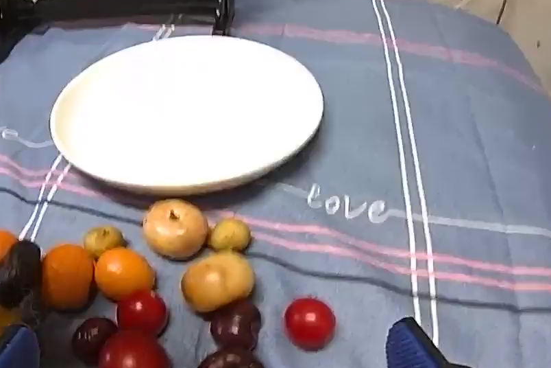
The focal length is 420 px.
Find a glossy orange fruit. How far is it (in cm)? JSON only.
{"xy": [122, 274], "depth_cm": 26.4}
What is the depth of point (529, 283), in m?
0.247
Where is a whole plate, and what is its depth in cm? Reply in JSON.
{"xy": [175, 115], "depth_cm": 40.9}
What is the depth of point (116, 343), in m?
0.219
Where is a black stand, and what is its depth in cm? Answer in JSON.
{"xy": [19, 16], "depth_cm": 58.0}
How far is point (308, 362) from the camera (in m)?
0.239
